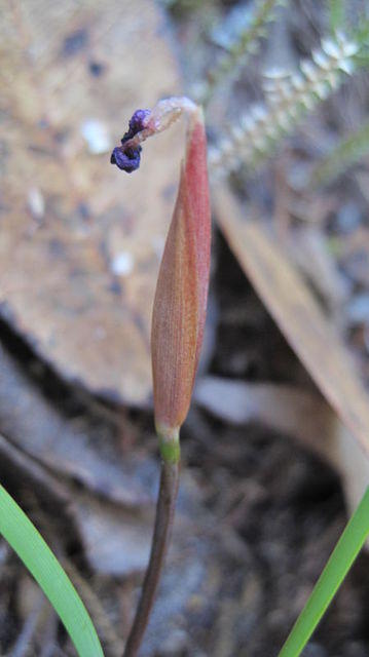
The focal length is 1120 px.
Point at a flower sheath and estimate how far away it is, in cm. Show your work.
Location: (182, 290)
Edges: (163, 447), (200, 111)
Apparent size = √((200 − 163)² + (447 − 111)²) = 338 px
True size ≈ 4.1 cm
Depth = focal length × true size / apparent size = 1120 × 4.1 / 338 = 13.6 cm
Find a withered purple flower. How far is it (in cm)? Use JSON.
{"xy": [130, 152], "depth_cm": 12.9}
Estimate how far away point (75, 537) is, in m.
0.18
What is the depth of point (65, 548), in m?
0.17
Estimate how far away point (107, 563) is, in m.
0.17
